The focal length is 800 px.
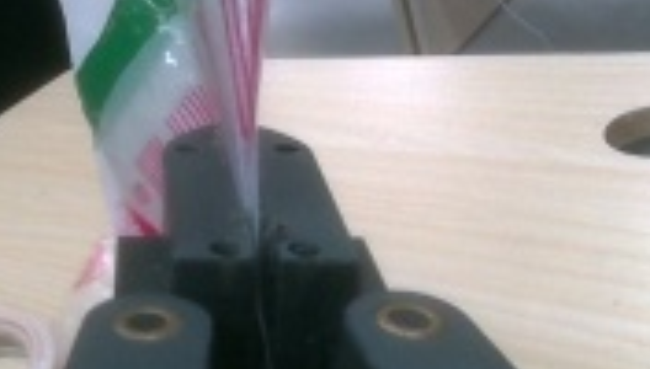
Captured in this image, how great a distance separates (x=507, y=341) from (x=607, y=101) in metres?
0.182

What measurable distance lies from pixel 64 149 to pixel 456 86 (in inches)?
11.18

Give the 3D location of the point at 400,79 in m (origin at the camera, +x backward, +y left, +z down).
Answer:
(-0.540, -0.046, -0.069)

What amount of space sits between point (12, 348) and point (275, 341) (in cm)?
19.7

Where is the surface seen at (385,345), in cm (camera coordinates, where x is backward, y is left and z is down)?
(-7.1, -0.5, 1.3)

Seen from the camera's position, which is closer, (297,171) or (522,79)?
(297,171)

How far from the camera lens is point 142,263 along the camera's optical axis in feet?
0.285

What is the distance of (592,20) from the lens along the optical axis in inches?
75.39

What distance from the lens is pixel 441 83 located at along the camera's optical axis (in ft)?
1.712

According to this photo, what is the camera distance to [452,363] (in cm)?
7.0

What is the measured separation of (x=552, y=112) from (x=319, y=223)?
392mm

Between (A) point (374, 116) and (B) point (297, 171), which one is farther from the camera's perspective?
(A) point (374, 116)

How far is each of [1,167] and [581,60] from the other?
0.404m

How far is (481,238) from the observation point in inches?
15.14

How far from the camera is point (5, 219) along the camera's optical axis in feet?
1.682

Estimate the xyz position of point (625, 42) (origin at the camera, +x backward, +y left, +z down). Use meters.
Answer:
(-1.795, -0.601, -0.296)

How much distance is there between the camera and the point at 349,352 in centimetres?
7.2

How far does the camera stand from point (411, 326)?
0.246 ft

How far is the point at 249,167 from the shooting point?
9.6 centimetres

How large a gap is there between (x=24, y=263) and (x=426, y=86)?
271mm
